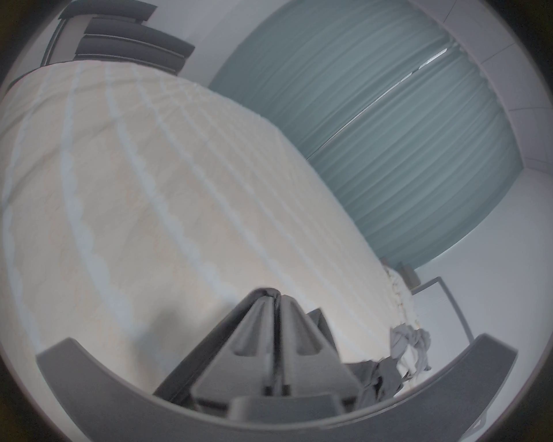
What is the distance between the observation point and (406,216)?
1165 mm

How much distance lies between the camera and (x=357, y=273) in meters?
0.448

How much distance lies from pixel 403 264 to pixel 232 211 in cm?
195.6

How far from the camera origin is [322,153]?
1.302 meters

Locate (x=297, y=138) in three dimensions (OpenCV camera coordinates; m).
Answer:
(0.213, -0.801, 1.333)

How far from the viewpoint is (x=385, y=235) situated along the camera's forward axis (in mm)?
1307

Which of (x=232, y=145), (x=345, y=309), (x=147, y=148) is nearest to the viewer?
(x=147, y=148)

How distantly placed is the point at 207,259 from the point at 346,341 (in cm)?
26.9

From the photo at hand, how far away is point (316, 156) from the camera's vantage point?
133.0 cm

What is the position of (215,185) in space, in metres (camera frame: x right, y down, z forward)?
(-0.085, -0.050, 0.199)

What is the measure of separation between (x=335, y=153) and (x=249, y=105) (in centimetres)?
106.8

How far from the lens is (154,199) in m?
0.122

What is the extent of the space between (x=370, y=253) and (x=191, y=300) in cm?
109.6

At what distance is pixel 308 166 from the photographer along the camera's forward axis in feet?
3.125

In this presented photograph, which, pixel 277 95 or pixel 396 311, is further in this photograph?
pixel 277 95

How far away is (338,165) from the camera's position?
1.283 m

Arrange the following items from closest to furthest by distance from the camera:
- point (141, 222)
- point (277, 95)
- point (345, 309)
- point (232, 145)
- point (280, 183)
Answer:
point (141, 222), point (345, 309), point (232, 145), point (280, 183), point (277, 95)

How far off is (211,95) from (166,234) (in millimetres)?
591

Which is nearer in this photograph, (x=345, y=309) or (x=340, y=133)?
(x=345, y=309)

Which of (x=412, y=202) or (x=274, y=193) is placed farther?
(x=412, y=202)

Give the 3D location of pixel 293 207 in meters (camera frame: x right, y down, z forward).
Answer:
(0.040, -0.032, 0.350)

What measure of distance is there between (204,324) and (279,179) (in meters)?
0.357

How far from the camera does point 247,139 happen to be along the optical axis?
40.1 centimetres
